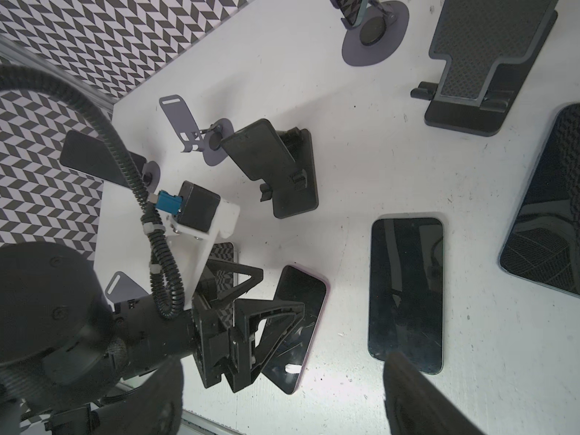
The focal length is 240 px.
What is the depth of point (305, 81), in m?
0.38
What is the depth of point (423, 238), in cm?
25.5
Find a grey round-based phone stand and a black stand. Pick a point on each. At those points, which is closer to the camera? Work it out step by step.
Grey round-based phone stand: at (361, 55), depth ≈ 33.0 cm
Black stand: at (270, 154), depth ≈ 28.4 cm
Depths: 28.4 < 33.0
Closer to the camera: black stand
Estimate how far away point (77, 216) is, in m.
0.71
